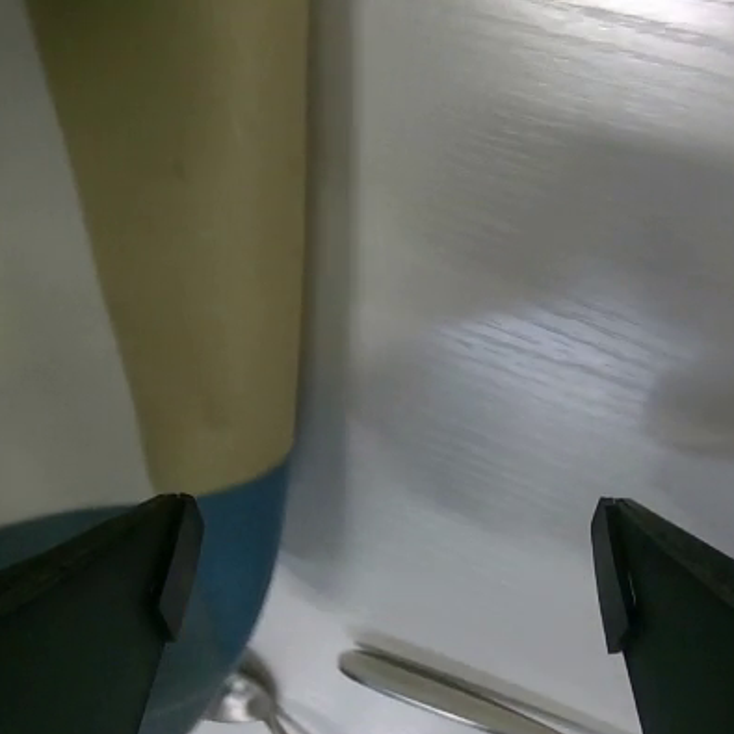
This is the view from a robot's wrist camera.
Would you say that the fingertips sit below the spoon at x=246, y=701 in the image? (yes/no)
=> no
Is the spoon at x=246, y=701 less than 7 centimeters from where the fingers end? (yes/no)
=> no
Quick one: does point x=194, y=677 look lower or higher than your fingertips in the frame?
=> lower
